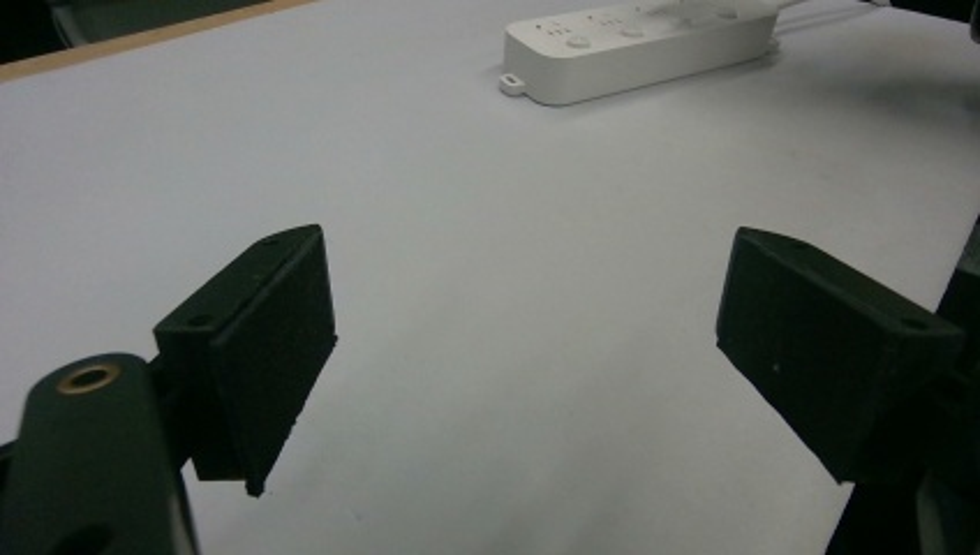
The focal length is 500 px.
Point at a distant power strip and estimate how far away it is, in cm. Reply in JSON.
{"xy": [641, 40], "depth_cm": 31.6}
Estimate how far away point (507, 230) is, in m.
0.233
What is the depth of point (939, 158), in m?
0.276
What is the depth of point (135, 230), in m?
0.233
